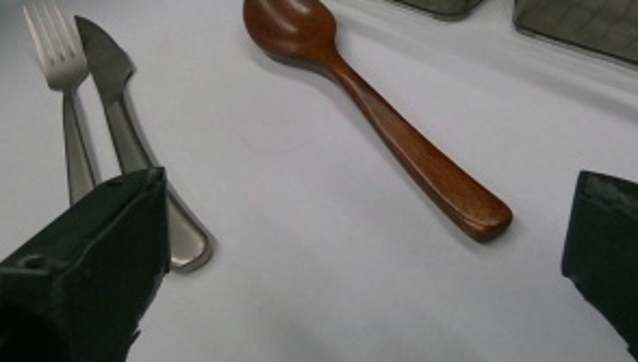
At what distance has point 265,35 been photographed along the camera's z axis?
222mm

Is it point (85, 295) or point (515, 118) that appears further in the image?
point (515, 118)

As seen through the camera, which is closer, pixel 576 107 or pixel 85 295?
pixel 85 295

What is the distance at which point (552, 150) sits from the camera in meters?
0.161

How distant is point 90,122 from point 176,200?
0.266 feet

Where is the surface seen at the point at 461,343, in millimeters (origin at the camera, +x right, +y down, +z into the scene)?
(37, 43, 127)

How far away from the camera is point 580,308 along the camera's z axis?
0.412ft

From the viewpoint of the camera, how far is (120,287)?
73mm

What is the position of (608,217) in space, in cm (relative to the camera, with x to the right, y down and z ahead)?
(4.9, 0.6, 8.0)

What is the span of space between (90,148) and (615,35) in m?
0.228

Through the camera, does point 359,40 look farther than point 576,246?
Yes

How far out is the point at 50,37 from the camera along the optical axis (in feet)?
0.889

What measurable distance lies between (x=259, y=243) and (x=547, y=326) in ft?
0.292

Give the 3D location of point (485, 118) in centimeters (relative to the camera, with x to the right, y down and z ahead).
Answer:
(6.3, -2.4, 17.8)

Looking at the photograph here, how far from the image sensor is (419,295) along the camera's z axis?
0.450ft

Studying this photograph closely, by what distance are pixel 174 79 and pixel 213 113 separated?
0.041 metres

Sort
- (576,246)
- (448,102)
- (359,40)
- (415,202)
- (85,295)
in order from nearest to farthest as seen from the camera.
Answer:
(85,295), (576,246), (415,202), (448,102), (359,40)

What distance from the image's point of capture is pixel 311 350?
0.439ft

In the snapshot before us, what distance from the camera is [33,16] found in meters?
0.272

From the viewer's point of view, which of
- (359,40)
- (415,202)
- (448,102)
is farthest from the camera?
(359,40)

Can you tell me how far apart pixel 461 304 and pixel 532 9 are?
0.460 ft

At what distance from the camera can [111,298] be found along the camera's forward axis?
0.234ft
